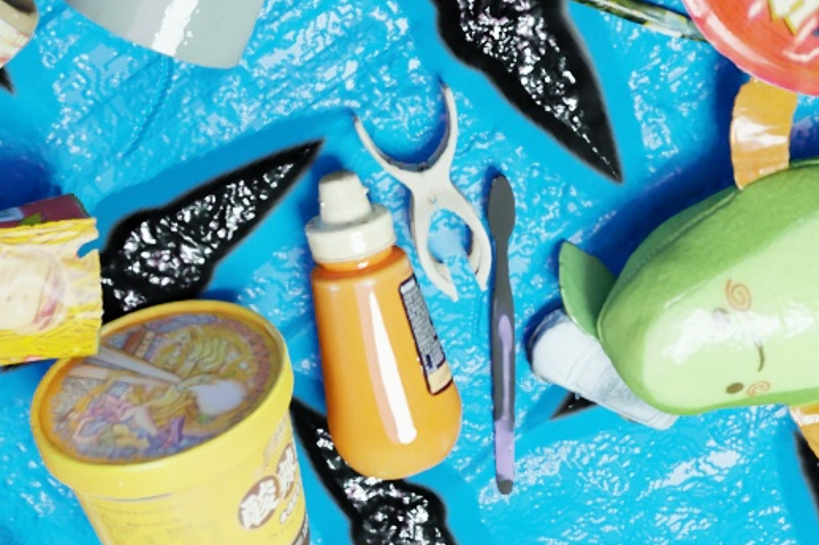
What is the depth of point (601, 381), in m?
0.724
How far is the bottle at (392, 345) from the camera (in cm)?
69.6
